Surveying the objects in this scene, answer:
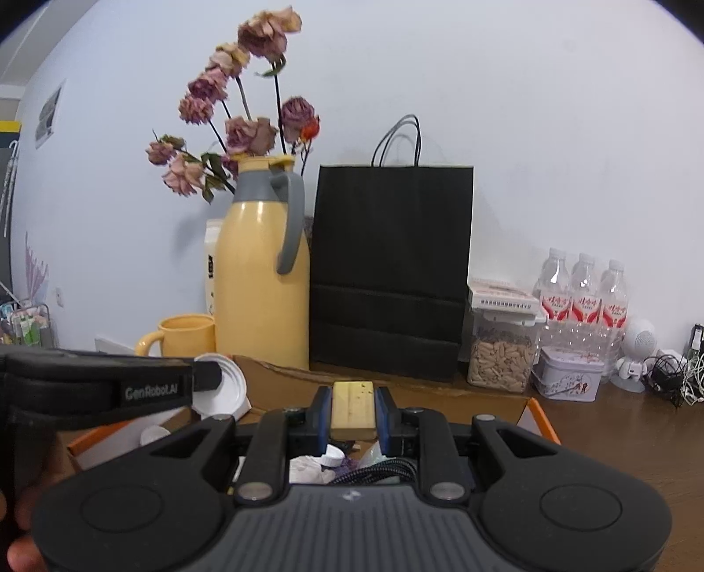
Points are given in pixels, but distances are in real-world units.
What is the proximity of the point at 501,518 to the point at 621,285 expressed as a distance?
2.007ft

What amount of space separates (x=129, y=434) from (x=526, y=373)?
1.637ft

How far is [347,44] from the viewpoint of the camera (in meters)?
0.518

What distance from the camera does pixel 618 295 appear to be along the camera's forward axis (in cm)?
44.1

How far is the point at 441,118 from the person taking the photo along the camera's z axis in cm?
51.3

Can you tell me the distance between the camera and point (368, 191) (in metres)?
0.490

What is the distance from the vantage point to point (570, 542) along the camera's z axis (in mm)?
35

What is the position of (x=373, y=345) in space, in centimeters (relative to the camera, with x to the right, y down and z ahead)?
(3.2, 4.4, 52.1)

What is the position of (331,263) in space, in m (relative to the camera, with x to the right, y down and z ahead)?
(-0.035, -0.088, 0.527)

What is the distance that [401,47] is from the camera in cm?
49.1

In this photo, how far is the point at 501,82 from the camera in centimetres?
45.6

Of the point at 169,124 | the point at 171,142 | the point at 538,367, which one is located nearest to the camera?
the point at 538,367

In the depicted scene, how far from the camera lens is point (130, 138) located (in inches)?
29.37

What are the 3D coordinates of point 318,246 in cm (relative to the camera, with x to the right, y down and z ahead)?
(-5.7, -11.7, 52.9)

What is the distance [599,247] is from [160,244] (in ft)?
3.411

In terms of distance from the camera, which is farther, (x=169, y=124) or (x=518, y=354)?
(x=169, y=124)

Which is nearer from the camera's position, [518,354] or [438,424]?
[438,424]

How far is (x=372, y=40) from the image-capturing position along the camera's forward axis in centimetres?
50.2

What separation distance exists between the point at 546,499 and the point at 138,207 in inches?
41.83

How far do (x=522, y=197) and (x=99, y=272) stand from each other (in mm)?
1276

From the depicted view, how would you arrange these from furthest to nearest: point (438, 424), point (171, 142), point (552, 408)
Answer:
point (171, 142), point (552, 408), point (438, 424)

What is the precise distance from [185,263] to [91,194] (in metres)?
0.629
